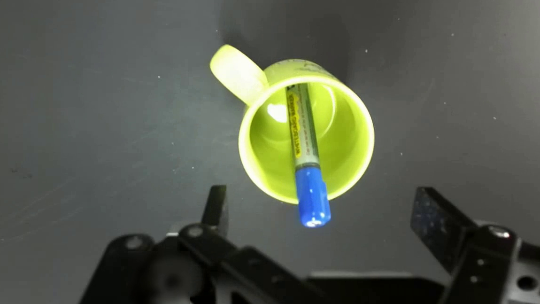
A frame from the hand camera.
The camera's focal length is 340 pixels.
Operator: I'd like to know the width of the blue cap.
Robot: Around 19 millimeters.
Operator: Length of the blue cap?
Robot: Around 40 millimeters.
